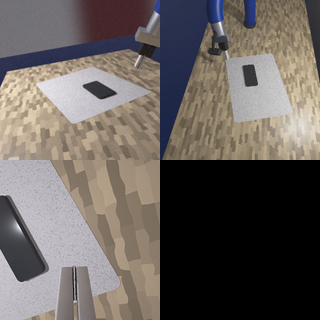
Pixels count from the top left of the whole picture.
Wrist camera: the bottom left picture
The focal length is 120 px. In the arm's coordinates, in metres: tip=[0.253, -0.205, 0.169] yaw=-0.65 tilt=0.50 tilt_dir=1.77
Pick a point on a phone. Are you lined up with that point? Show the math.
Phone: at (13, 239)
Where the gripper would land: (94, 249)
Error right in the picture ~ -0.141 m
Error up in the picture ~ 0.009 m
Picture right, in the arm's axes = (cos(yaw), sin(yaw)) = (cos(-0.65), sin(-0.65)) = (0.796, -0.605)
Picture up, in the arm's axes = (-sin(yaw), cos(yaw)) = (0.605, 0.796)
Move = error right * picture right + error up * picture up = -0.141 * (0.796, -0.605) + 0.009 * (0.605, 0.796) = (-0.107, 0.092) m
Goal = tip + move = (0.253, -0.205) + (-0.107, 0.092) = (0.146, -0.113) m
Distance to move = sqrt((-0.107)**2 + 0.092**2) = 0.141 m
Lined up (within 0.02 m)? 0.141 >= 0.02, so no
